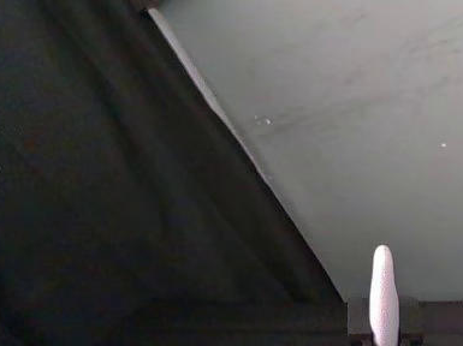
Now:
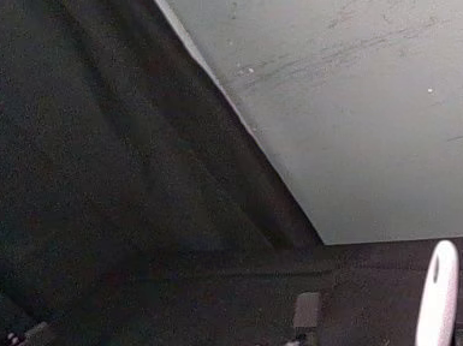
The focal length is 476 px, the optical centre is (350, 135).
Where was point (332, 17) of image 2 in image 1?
[348, 74]
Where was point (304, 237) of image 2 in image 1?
[318, 284]
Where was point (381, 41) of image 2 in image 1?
[396, 98]
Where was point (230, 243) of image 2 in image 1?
[244, 290]
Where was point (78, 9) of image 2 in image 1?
[105, 64]
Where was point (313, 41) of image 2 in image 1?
[329, 96]
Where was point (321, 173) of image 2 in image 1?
[335, 222]
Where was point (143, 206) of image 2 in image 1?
[161, 254]
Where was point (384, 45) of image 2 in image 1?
[398, 101]
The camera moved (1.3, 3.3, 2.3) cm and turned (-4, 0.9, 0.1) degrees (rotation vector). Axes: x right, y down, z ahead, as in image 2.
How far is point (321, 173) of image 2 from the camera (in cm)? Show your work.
In image 1: (335, 222)
Lens distortion: small
With the camera's turn undone = (335, 222) rotated by (4, -0.9, -0.1) degrees = (328, 188)
Disparity in y = 188 - 173 = 15 px
Pixels from centre = 188 - 135 = 53 px
Depth = (focal length * move down - pixels from centre * move ahead) / disparity = (476 * 3.3 - 53 * 2.3) / 15 = (1570.8 - 121.9) / 15 = 1448.9 / 15 = 96.6 cm
